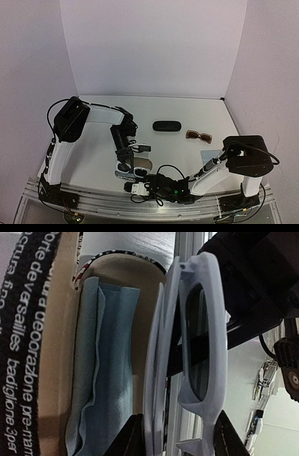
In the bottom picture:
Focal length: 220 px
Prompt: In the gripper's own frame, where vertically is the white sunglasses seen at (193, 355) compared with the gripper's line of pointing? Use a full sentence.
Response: In the wrist view, the vertical jog that puts the tool tip in line with the white sunglasses seen at (193, 355) is 3.5cm up.

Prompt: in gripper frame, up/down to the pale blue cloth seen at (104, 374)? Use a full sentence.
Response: In the end effector frame, the vertical misalignment between the approach axis and the pale blue cloth seen at (104, 374) is 1.8cm up.

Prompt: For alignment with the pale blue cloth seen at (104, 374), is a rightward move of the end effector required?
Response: no

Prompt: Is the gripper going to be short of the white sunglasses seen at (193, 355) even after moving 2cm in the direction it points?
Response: no

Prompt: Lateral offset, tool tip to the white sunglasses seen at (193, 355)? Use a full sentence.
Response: Measured left/right from the fingertips, the white sunglasses seen at (193, 355) sit 0.9cm right.

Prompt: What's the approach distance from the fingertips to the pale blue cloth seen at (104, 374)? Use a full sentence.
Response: Along where the gripper points, the separation between its tips and the pale blue cloth seen at (104, 374) is 1.5cm.

